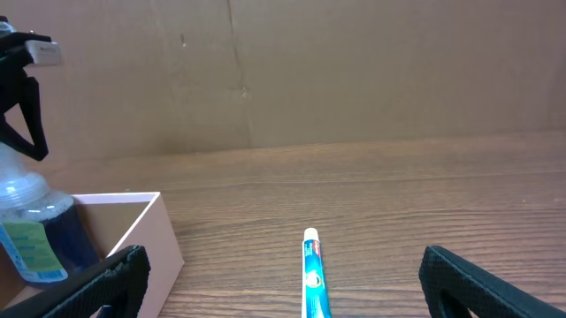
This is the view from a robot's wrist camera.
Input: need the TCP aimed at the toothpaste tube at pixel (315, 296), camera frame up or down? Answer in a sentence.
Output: In the gripper's camera frame, the direction toward the toothpaste tube at pixel (315, 296) is down.
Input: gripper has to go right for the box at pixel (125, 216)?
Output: no
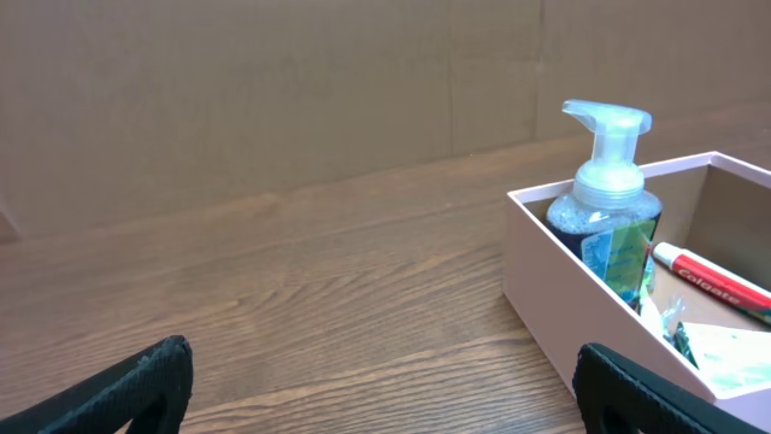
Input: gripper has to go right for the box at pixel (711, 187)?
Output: yes
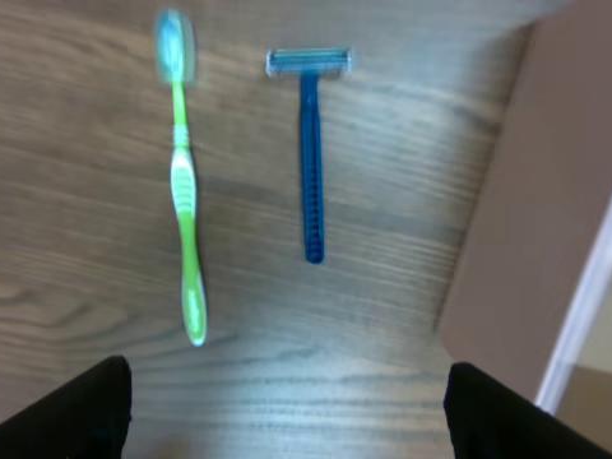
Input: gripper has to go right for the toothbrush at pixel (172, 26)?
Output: no
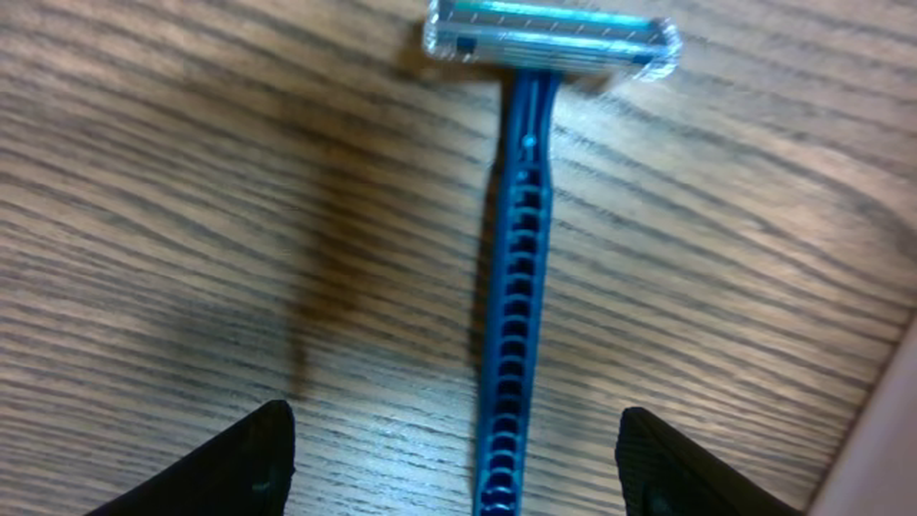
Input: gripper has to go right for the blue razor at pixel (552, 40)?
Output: yes
